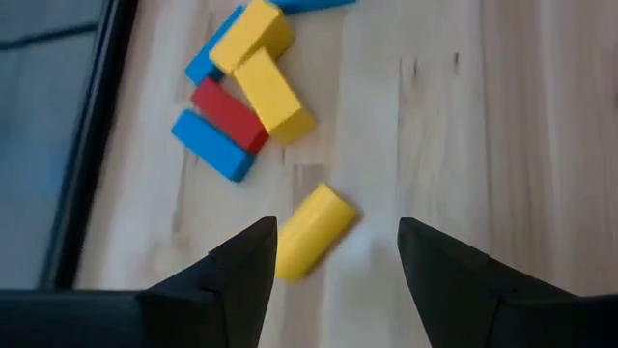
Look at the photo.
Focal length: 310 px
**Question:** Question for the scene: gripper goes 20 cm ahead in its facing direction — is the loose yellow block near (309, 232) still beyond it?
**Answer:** no

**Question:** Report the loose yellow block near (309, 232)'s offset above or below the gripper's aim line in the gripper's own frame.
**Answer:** down: 4.1 cm

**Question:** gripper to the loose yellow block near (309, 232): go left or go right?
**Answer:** left

